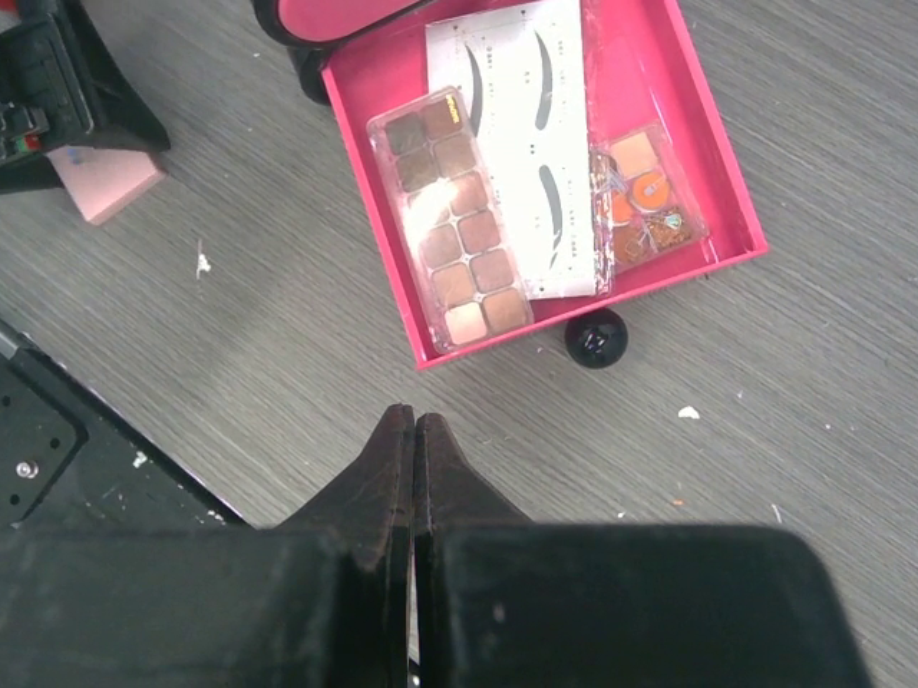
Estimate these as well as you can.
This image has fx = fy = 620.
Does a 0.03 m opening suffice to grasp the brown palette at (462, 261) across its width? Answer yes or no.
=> no
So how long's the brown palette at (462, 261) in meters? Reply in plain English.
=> Roughly 0.129 m.
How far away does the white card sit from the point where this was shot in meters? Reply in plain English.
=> Maybe 0.320 m.
